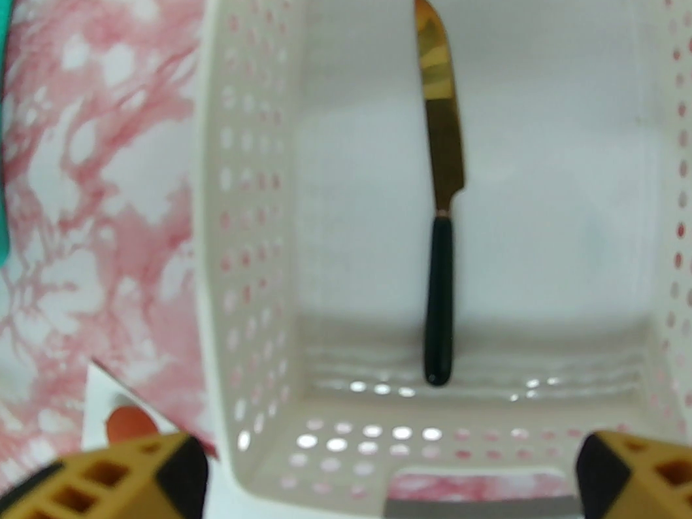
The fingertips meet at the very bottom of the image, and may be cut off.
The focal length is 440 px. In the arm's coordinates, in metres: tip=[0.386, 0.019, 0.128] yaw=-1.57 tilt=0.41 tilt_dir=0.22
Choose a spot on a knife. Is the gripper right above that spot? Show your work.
Knife: pixel (434, 51)
Where the gripper would land: (421, 338)
Offset right in the image ≈ 0.007 m
Offset up in the image ≈ 0.139 m
Image right, in the arm's axes = (cos(yaw), sin(yaw)) = (cos(-1.57), sin(-1.57)) = (0.001, -1.000)
Image up, in the arm's axes = (-sin(yaw), cos(yaw)) = (1.000, 0.001)
Move = offset right × image right + offset up × image up = 0.007 × (0.001, -1.000) + 0.139 × (1.000, 0.001) = (0.139, -0.007) m
Goal = tip + move = (0.386, 0.019) + (0.139, -0.007) = (0.525, 0.012) m
Distance to move = √(0.139² + (-0.007)²) = 0.139 m
Lined up (within 0.02 m)? 0.139 ≥ 0.02, so no
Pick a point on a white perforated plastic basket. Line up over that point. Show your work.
White perforated plastic basket: pixel (611, 210)
Where the gripper would land: (421, 338)
Offset right in the image ≈ 0.096 m
Offset up in the image ≈ 0.062 m
Image right, in the arm's axes = (cos(yaw), sin(yaw)) = (cos(-1.57), sin(-1.57)) = (0.001, -1.000)
Image up, in the arm's axes = (-sin(yaw), cos(yaw)) = (1.000, 0.001)
Move = offset right × image right + offset up × image up = 0.096 × (0.001, -1.000) + 0.062 × (1.000, 0.001) = (0.062, -0.096) m
Goal = tip + move = (0.386, 0.019) + (0.062, -0.096) = (0.448, -0.077) m
Distance to move = √(0.062² + (-0.096)²) = 0.114 m
Lined up before moving (within 0.02 m)? 0.114 ≥ 0.02, so no
